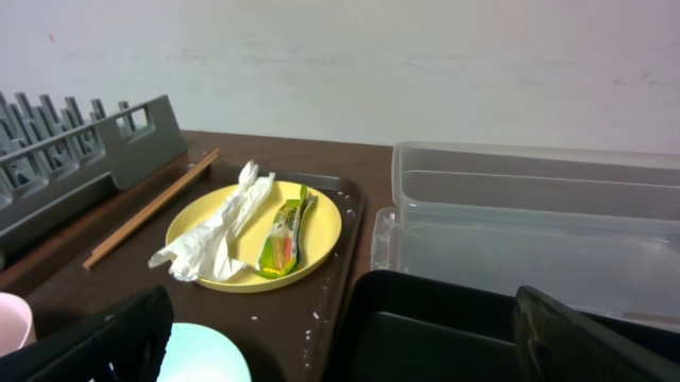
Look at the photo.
The end effector reaches the black tray at (277, 323) with its fingertips after moving 5.1 cm left, 15.2 cm down and 14.5 cm forward.
Distance from the fingertips to the yellow plate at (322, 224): 29.8 cm.
In this image, the napkin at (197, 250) sits on the gripper's left.
The distance from the camera to the napkin comes out to 31.2 cm.
